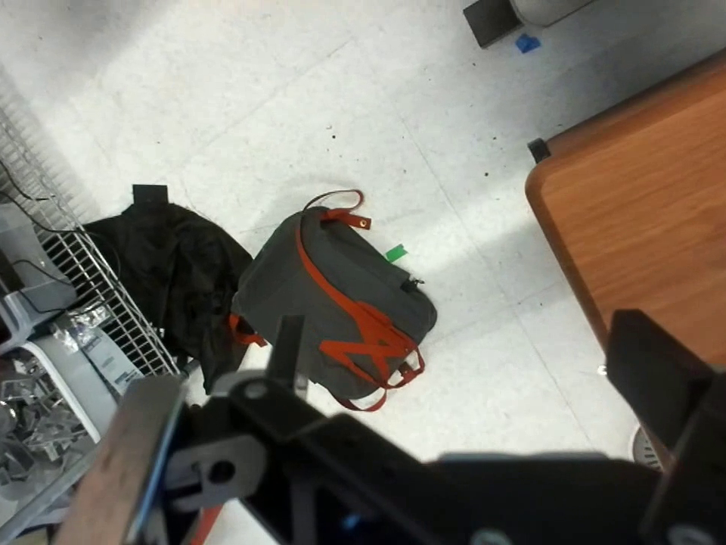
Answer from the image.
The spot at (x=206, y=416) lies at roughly 0.1 metres from the camera.
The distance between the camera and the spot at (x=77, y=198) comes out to 1.3 metres.
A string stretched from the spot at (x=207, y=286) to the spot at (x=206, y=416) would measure 1.1 metres.
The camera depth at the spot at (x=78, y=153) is 1.2 metres.
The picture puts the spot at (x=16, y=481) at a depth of 1.2 metres.
